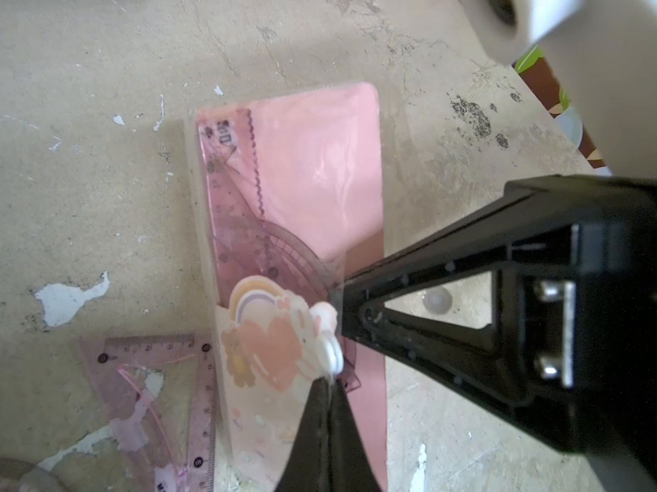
> Between the surface at (307, 152) and the surface at (221, 471), which is nearer the lens?
surface at (307, 152)
> What's the distance between the protractor located at (301, 264) and the pink set square located at (155, 404)? I need it in inches. Just the number.
4.2
> how much behind the protractor located at (301, 264) is the pink set square located at (155, 404)
I need it in inches. Just the number.
1.3
> Which lies at a shorter distance from the camera: the pink-purple ruler located at (223, 204) or the surface at (552, 446)?
surface at (552, 446)
> Between the surface at (365, 470) and the surface at (352, 198), how much farther out is the latter? I need it in inches. Just the number.
1.7
> Compare the depth of the surface at (584, 228) and the surface at (317, 113); which is closer to the camera?
surface at (584, 228)
